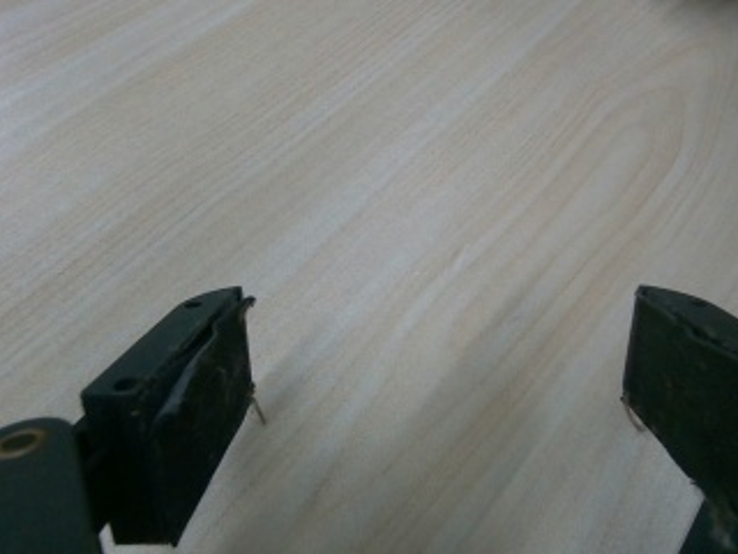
[request] Please report the distance between the lens and pixel [637, 515]. Answer in cm.
[reply] 11.3 cm
[request] What's the z-distance of pixel [116, 167] from the camera, in cm?
[reply] 14.3 cm
[request] From this vantage point, how far off is pixel [688, 123], in cm?
[reply] 16.3 cm
[request] From this vantage point, how far off is pixel [328, 368], in cm?
[reply] 12.3 cm
